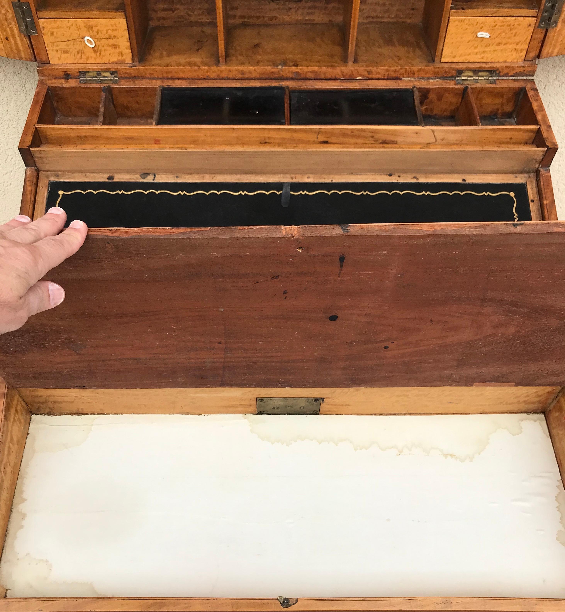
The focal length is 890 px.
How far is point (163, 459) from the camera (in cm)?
73.0
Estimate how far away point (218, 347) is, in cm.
69.3
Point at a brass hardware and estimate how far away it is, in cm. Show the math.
Location: (289, 405)
Edge pixels: (257, 406), (321, 404)
Span in pixels = sqrt((321 - 257)^2 + (406 - 404)^2) = 64 px
Real span: about 5.3 cm
Distance = focal length * real span / span in pixels = 890 * 5.3 / 64 = 73.7 cm
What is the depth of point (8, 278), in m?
0.55
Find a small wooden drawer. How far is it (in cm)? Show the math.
Location: (488, 39)
Edge pixels: (445, 43), (531, 34)
Span in pixels = sqrt((531 - 445)^2 + (43 - 34)^2) = 86 px
Real span: about 7.5 cm
Distance = focal length * real span / span in pixels = 890 * 7.5 / 86 = 77.6 cm
